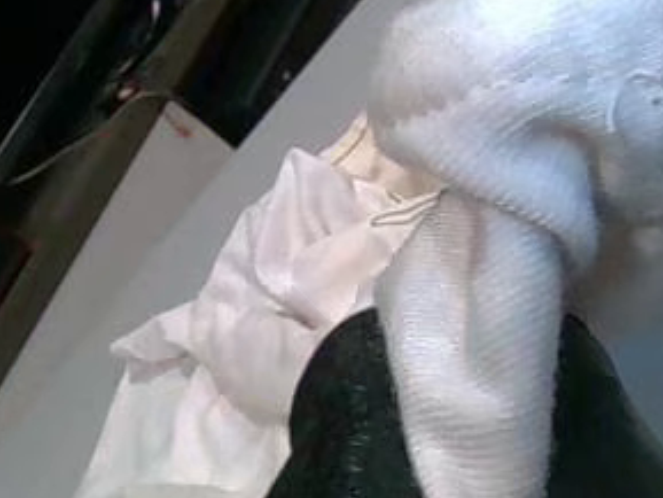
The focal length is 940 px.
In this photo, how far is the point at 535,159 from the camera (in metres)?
0.065

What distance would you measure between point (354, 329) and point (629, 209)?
2.4cm

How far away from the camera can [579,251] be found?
0.220 feet

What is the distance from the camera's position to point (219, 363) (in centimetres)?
44.8

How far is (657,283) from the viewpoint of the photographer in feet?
0.279

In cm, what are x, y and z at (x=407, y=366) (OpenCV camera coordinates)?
(0.5, 0.8, 6.5)

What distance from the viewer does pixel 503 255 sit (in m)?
0.064

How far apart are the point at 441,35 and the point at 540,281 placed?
19mm

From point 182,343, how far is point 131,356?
63mm

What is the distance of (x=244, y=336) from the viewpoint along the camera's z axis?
425 millimetres

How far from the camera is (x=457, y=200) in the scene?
6.8 cm

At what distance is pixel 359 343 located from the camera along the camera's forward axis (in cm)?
7.2

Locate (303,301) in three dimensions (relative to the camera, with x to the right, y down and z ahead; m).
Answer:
(-0.011, 0.022, 0.395)

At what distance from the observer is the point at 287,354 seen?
0.381 metres

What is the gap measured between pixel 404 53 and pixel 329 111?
51.8 centimetres

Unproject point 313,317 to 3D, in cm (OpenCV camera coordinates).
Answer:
(-0.7, 2.9, 38.7)

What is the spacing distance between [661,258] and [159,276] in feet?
1.877
